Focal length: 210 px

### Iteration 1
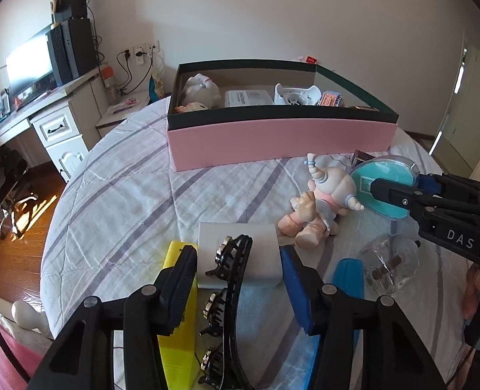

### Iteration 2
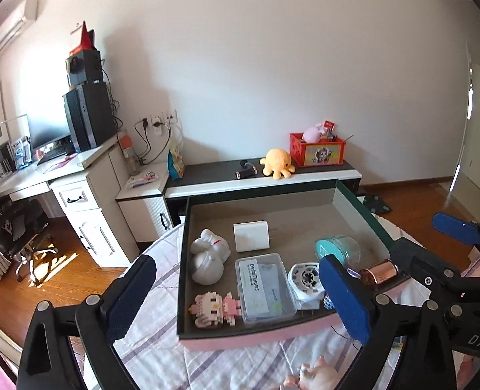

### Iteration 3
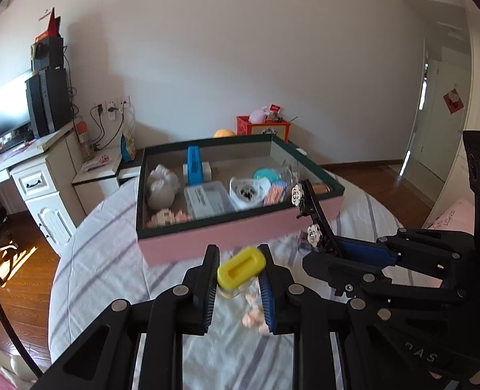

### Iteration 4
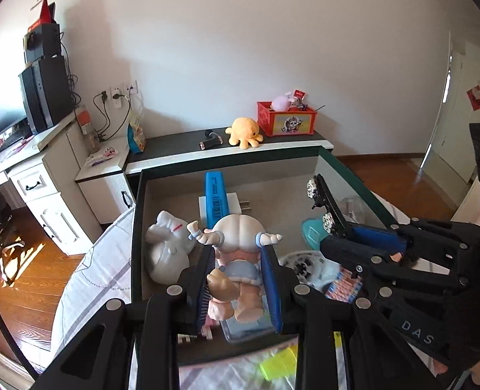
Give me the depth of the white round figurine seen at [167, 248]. Depth: 17.4 cm.
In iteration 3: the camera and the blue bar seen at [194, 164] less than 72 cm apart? yes
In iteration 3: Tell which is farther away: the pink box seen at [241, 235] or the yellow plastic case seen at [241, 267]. The pink box is more distant.
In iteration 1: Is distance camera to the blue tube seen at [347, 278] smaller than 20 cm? yes
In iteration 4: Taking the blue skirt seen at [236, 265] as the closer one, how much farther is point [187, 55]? That's about 82.3 cm.
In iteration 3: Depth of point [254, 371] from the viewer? About 12.8 cm from the camera.
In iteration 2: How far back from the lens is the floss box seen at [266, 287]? Approximately 21.5 cm.
